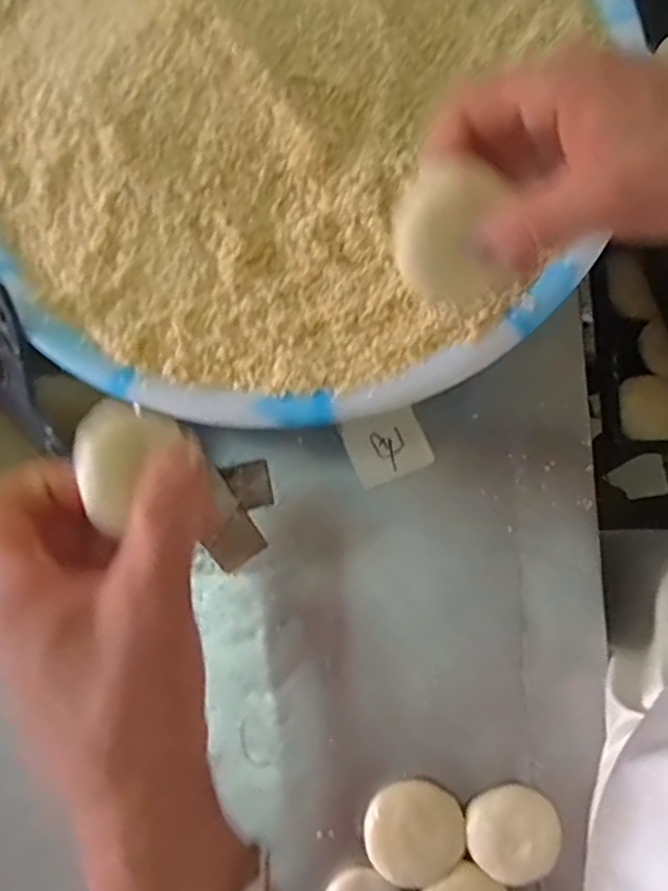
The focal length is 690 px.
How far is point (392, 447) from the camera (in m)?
0.490
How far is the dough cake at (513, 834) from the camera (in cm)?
42.7
